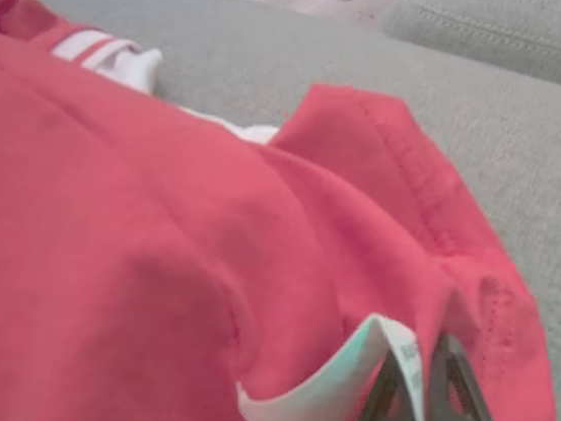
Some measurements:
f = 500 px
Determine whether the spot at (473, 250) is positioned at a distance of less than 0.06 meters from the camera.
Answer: nope
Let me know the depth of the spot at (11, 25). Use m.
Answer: around 0.256 meters
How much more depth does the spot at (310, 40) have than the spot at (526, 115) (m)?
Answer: around 0.068 meters
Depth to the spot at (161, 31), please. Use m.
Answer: around 0.296 meters
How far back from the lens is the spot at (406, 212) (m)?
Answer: around 0.140 meters
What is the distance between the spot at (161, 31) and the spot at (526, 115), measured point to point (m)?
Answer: around 0.187 meters
